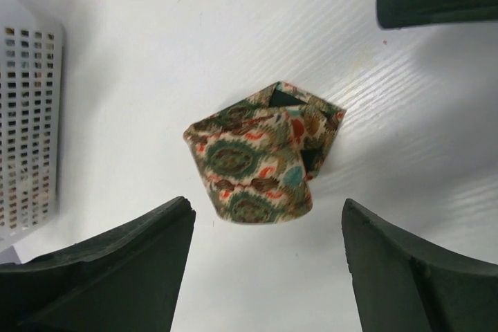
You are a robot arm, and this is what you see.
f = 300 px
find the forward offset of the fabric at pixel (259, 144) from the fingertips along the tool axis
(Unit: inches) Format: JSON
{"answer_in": 1.6}
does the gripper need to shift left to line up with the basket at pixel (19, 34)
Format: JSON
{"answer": true}
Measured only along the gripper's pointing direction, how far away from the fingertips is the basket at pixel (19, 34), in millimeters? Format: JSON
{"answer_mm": 207}
